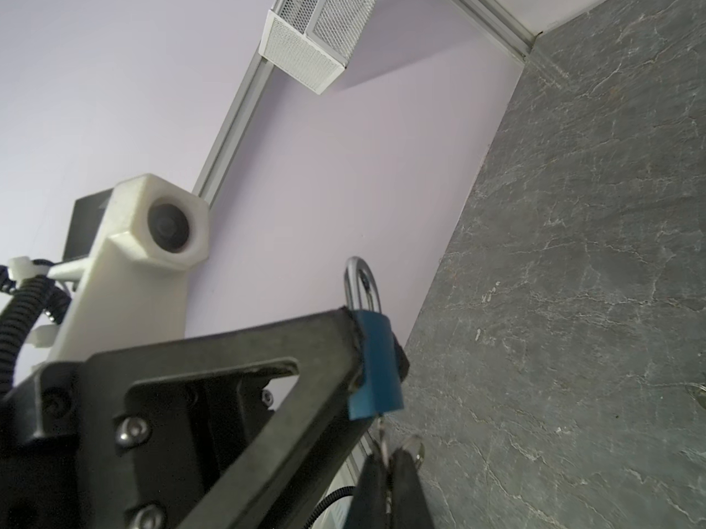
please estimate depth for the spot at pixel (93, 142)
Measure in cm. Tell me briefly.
Along the camera's viewing axis, the spot at pixel (93, 142) is 55.2 centimetres out.

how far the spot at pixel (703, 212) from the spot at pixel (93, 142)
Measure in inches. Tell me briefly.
Going straight from the spot at pixel (703, 212) to the spot at pixel (93, 142) covers 28.0 inches.

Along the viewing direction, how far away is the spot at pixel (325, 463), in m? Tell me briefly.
The estimated depth of the spot at pixel (325, 463) from the camera is 0.110 metres.

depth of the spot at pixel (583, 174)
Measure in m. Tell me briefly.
The camera sees the spot at pixel (583, 174) at a depth of 0.413 metres.

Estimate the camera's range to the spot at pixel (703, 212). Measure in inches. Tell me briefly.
From the lens, the spot at pixel (703, 212) is about 11.1 inches away.

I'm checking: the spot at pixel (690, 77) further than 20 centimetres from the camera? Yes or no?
Yes.

